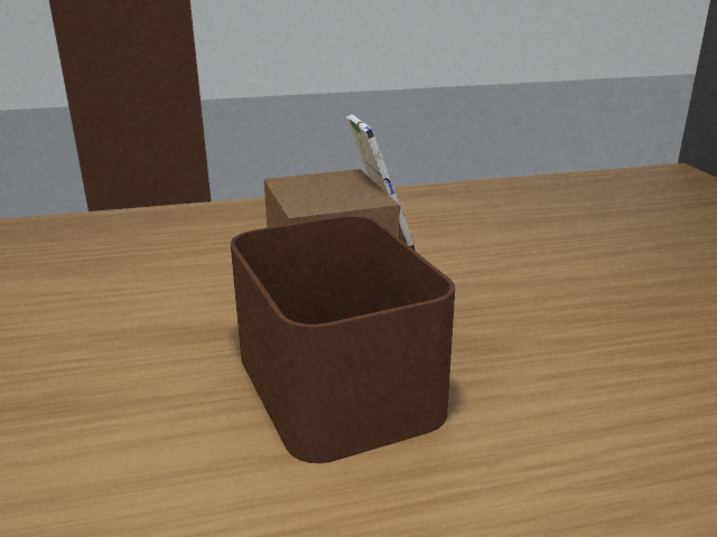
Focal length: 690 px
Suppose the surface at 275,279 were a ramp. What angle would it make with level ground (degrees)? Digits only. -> 90
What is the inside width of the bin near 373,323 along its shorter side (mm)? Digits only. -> 100
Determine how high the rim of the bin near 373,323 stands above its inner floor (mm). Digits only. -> 87
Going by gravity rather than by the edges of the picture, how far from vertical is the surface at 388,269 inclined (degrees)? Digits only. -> 0
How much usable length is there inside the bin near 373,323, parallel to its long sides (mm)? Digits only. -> 137
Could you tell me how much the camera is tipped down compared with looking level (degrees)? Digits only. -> 26
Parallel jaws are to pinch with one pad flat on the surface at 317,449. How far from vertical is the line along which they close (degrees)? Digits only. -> 90
